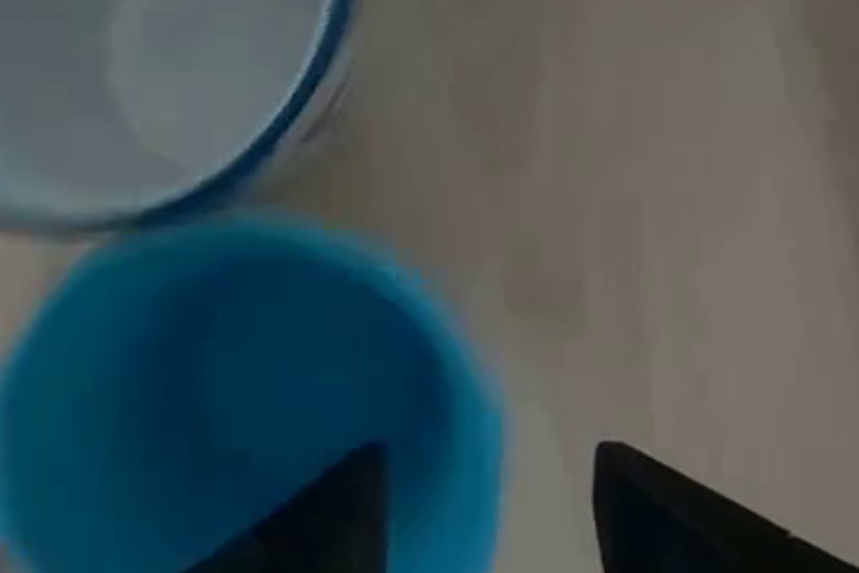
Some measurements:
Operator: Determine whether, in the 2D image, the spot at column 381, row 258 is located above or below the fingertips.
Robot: above
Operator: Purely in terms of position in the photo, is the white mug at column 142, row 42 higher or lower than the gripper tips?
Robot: higher
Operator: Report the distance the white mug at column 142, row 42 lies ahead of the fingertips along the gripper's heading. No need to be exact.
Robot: 12 cm
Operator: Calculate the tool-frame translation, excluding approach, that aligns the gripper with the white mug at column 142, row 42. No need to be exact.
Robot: 9 cm left; 7 cm up
